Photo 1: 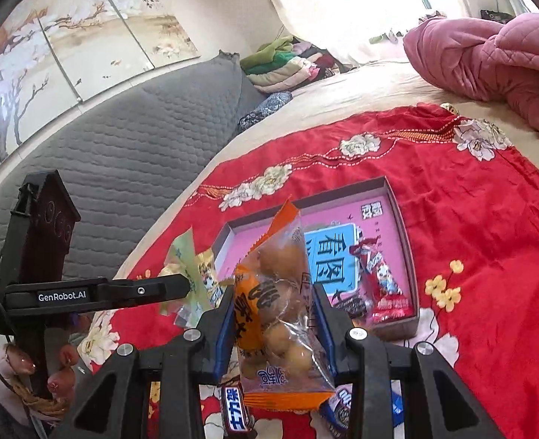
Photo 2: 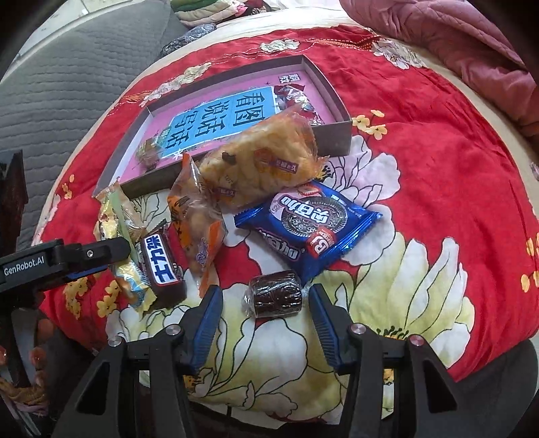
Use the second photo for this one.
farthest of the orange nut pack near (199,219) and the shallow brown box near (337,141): The shallow brown box
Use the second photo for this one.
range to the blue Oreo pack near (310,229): 4.8 inches
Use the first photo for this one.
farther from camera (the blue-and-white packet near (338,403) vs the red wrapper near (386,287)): The red wrapper
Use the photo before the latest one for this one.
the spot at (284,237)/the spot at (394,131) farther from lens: The spot at (394,131)
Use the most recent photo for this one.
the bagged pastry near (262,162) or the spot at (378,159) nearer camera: The bagged pastry near (262,162)
